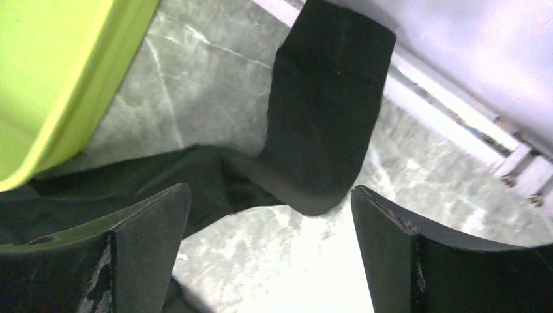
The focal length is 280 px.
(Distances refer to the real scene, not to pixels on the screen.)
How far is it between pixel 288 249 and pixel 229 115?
0.150 m

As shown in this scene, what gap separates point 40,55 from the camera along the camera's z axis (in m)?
0.318

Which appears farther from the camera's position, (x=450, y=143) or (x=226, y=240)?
(x=226, y=240)

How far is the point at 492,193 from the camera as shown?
0.255 meters

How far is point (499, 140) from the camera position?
25.2 centimetres

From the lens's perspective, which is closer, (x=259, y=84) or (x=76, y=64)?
(x=76, y=64)

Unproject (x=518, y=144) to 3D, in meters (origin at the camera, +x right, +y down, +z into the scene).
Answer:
(0.212, -0.010, 0.250)

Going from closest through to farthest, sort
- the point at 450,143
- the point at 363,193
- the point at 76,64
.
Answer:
1. the point at 363,193
2. the point at 76,64
3. the point at 450,143

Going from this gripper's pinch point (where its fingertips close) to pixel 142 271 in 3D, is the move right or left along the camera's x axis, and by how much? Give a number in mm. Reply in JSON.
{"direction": "left", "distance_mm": 43}

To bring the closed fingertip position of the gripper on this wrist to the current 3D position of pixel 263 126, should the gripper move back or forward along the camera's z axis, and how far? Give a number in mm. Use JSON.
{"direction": "forward", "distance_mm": 134}

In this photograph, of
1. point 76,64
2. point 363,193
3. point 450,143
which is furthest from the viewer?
point 450,143

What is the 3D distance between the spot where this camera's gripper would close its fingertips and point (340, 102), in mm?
149

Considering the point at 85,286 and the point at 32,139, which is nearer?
the point at 85,286

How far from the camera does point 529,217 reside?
0.826 ft

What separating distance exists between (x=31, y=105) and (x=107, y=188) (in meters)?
0.133

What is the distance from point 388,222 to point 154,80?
28.4cm

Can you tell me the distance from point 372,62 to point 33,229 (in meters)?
0.427

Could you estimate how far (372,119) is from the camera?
26.5 centimetres

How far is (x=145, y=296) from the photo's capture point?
10.1 centimetres

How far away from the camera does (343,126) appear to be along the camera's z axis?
0.267m

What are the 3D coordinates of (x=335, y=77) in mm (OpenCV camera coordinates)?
(51, -73, 266)

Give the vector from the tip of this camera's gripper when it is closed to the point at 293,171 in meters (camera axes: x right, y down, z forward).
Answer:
(0.017, -0.003, 0.125)

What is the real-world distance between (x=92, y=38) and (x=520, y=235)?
1.322 feet

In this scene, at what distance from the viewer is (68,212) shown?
1.071 feet

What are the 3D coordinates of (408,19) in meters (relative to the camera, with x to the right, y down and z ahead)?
(0.113, -0.120, 0.249)

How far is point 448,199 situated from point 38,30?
1.540 feet

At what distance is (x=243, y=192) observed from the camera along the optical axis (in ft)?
0.910
